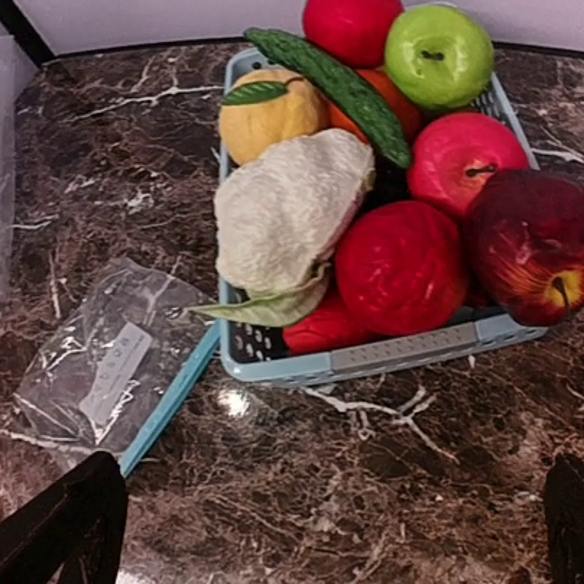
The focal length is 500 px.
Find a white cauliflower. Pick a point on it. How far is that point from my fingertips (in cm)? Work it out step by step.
Where the fingertips would meet: pixel (335, 489), depth ≈ 9.4 cm
White cauliflower: pixel (286, 204), depth ≈ 25.3 cm
Ahead = object depth - fingertip depth = 25.3 - 9.4 = 15.9 cm
Right of the fingertips ≈ -2.4 cm
Down from the fingertips ≈ -6.9 cm
Total distance = sqrt(ahead^2 + right^2 + down^2) = sqrt(15.9^2 + (-2.4)^2 + (-6.9)^2) = 17.5 cm
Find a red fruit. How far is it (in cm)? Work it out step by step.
Pixel: (399, 265)
Edge pixels: (385, 206), (416, 332)
Size in the image = sqrt((416 - 385)^2 + (332 - 206)^2) = 130 px
Actual size ≈ 6.8 cm
Distance from the camera = focal length * actual size / size in the image = 500 * 6.8 / 130 = 26.2 cm
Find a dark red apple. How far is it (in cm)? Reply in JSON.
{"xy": [538, 233], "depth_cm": 20.1}
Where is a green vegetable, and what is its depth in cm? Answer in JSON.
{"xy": [336, 78], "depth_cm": 31.8}
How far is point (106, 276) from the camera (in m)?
0.439
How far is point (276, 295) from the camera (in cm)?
25.5
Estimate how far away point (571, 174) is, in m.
0.377
